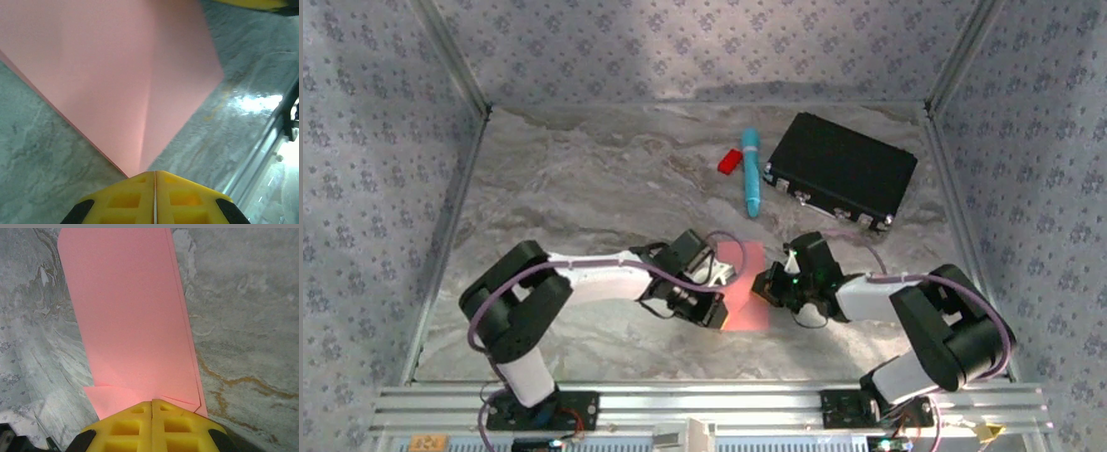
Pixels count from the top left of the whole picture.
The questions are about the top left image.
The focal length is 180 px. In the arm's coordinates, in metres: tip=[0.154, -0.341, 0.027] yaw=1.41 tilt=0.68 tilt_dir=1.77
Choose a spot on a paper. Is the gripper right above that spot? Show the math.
Paper: at (131, 70)
Spot straight below the gripper: (137, 168)
Offset right in the image ≈ -0.003 m
Offset up in the image ≈ 0.055 m
Image right, in the arm's axes = (cos(yaw), sin(yaw)) = (cos(1.41), sin(1.41)) = (0.160, 0.987)
Image up, in the arm's axes = (-sin(yaw), cos(yaw)) = (-0.987, 0.160)
Move = offset right · image right + offset up · image up = -0.003 · (0.160, 0.987) + 0.055 · (-0.987, 0.160) = (-0.055, 0.006) m
Goal = tip + move = (0.154, -0.341) + (-0.055, 0.006) = (0.099, -0.335) m
Length of the move = √((-0.055)² + 0.006²) = 0.055 m
Lined up (within 0.02 m)? 0.055 ≥ 0.02, so no
